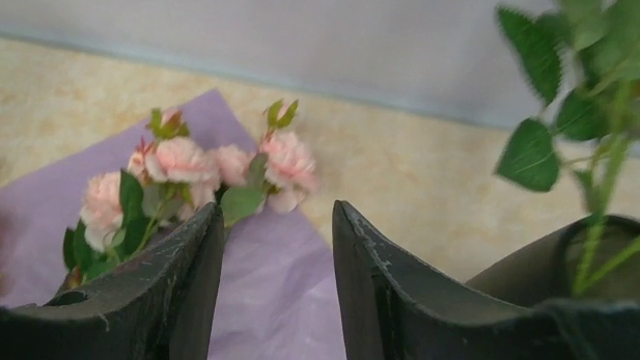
If someone looks at this photo as it is, which side, right or left, should they search for the vase at (529, 279)?
A. left B. right
=> B
If the arm jogs its gripper a bit to the left in the camera image, does that move it away from or toward the vase at (529, 279)?
A. toward B. away from
=> B
